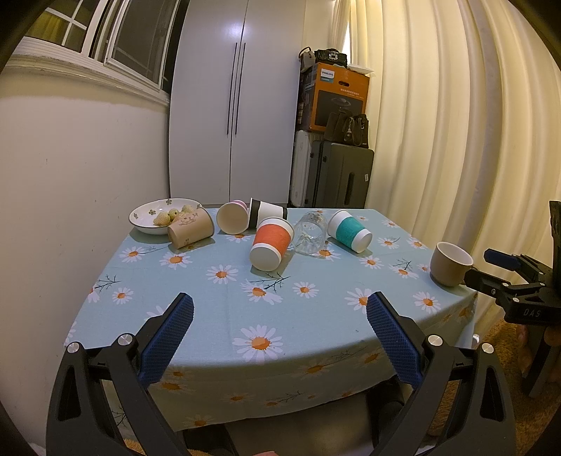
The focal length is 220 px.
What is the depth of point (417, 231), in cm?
105.6
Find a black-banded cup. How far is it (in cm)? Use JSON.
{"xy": [267, 210], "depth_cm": 50.9}
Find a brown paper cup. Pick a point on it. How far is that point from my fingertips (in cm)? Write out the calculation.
Where the fingertips would meet: pixel (281, 291), depth ≈ 13.1 cm
Brown paper cup: pixel (191, 228), depth ≈ 41.5 cm
Forward = object depth − fingertip depth = 41.5 − 13.1 = 28.4 cm
Right of the fingertips ≈ -18.3 cm
Down from the fingertips ≈ -4.7 cm
Distance = √(forward² + right² + down²) = √(28.4² + (-18.3)² + (-4.7)²) = 34.1 cm
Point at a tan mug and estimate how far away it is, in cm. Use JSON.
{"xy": [451, 264], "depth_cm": 33.2}
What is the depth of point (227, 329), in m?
0.26
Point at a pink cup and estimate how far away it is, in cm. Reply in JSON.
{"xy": [231, 218], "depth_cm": 48.8}
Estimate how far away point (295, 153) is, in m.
1.72
